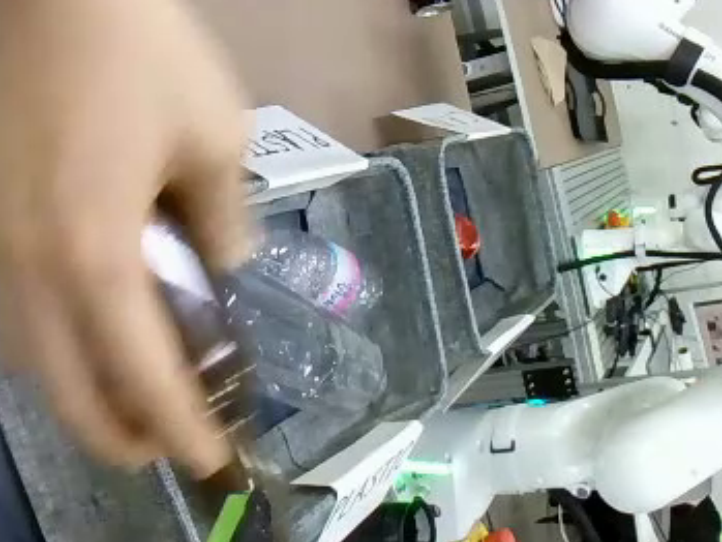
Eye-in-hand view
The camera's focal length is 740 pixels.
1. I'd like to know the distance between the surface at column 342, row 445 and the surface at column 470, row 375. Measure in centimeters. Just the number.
16.2
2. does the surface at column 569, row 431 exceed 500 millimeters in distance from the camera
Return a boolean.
true
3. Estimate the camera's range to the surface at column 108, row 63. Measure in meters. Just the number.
0.202
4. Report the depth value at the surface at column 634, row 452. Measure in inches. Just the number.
30.4
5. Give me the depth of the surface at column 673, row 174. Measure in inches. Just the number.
109.8
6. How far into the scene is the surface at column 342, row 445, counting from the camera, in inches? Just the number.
23.3
